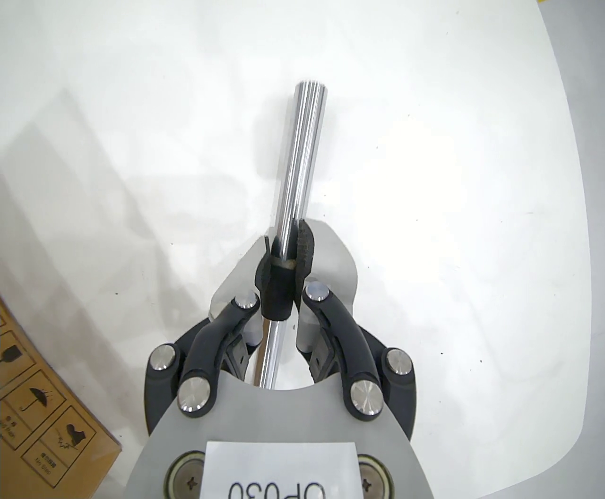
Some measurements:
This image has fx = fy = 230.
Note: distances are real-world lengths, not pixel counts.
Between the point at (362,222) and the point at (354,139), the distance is 45mm.
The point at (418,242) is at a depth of 129mm.
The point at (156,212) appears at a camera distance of 132mm.
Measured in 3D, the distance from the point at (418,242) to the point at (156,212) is 154mm.
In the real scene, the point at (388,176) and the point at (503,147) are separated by 68mm, point to point.
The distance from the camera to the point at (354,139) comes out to 118mm.
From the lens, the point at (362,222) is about 128mm away.
